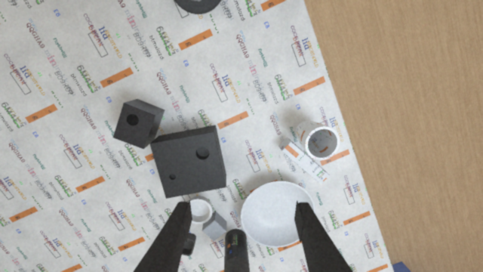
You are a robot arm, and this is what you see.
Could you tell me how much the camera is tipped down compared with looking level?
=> 75 deg
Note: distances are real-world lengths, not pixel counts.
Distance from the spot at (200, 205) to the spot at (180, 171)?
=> 109 mm
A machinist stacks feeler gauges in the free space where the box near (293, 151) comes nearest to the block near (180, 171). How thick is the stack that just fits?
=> 108 mm
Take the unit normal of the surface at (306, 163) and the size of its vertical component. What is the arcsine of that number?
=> 90 deg
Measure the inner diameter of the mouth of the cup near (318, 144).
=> 47 mm
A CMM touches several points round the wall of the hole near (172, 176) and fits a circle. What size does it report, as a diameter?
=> 11 mm
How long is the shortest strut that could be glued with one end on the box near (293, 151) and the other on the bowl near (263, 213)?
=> 26 mm
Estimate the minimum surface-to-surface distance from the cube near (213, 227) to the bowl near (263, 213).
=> 32 mm
